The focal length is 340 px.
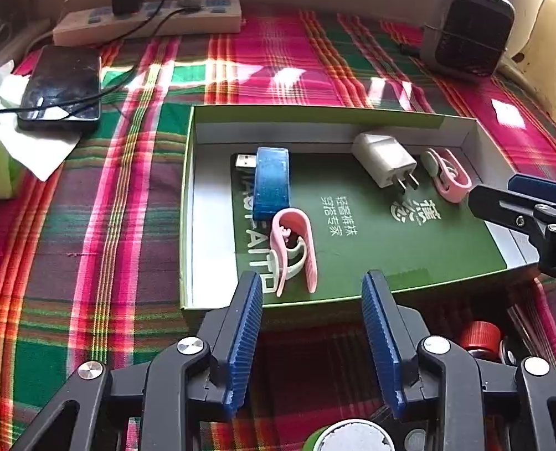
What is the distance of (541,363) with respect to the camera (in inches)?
2.40

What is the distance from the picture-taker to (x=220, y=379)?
7.7cm

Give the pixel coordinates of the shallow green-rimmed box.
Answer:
(188, 203)

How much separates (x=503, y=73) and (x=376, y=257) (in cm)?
48.3

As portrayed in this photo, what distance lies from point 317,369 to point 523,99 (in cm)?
50.4

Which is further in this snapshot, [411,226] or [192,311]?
[411,226]

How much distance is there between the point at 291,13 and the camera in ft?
1.47

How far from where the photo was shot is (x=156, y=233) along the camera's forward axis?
0.20 m

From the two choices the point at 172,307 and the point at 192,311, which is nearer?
the point at 192,311

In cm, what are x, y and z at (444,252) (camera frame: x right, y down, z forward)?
(11.2, 2.0, 21.1)

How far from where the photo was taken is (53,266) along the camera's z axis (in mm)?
177

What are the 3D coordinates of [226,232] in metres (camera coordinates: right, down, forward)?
(-0.031, 0.005, 0.203)

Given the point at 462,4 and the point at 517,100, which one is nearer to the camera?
the point at 462,4

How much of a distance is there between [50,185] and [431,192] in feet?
0.95

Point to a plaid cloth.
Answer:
[32, 259]

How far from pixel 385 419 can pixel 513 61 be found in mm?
649

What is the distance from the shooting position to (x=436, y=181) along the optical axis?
9.67 inches

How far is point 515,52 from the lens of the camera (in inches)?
19.12

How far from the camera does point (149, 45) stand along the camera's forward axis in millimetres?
344
